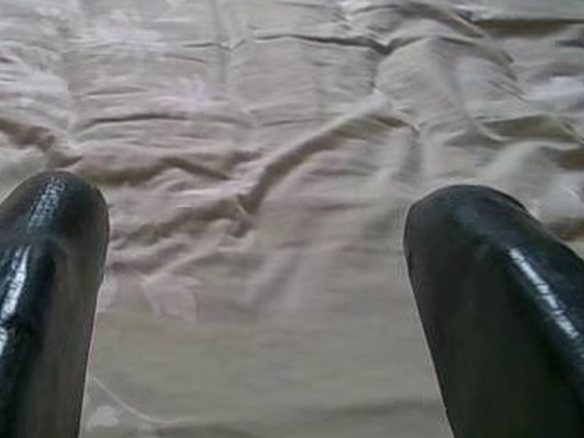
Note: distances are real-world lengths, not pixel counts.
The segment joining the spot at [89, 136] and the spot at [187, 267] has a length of 6 inches.
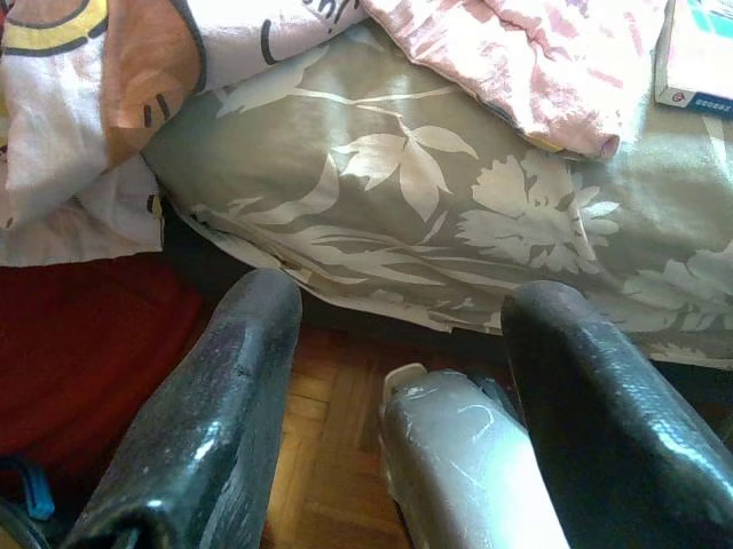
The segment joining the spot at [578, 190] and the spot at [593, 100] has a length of 2 inches.
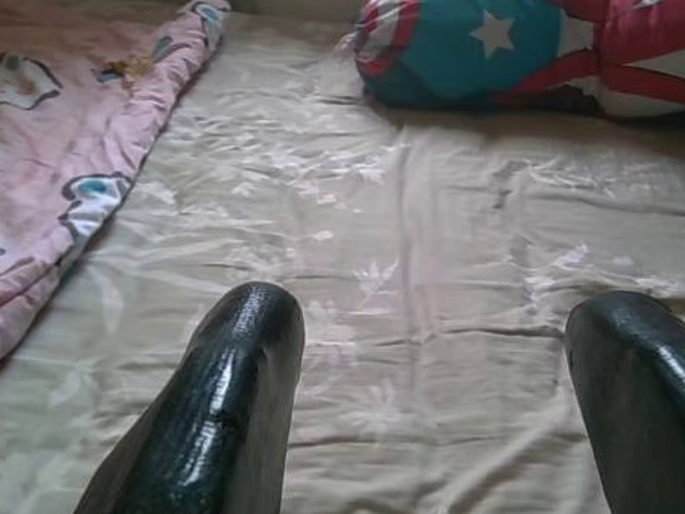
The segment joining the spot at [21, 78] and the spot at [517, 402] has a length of 34 inches.
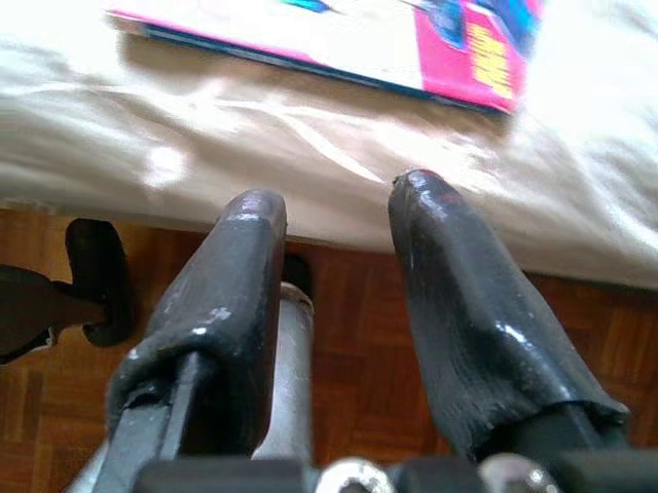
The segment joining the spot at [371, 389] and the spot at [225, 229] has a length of 35 inches.
